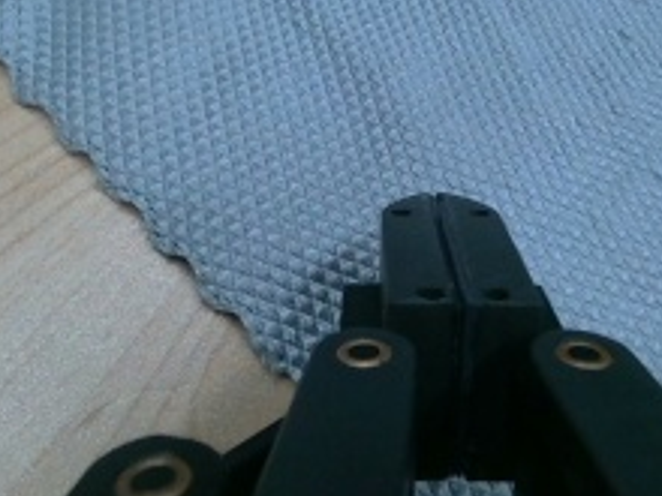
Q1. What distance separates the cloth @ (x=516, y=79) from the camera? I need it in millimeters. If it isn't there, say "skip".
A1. around 139 millimetres

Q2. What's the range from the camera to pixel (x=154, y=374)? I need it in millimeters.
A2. around 105 millimetres

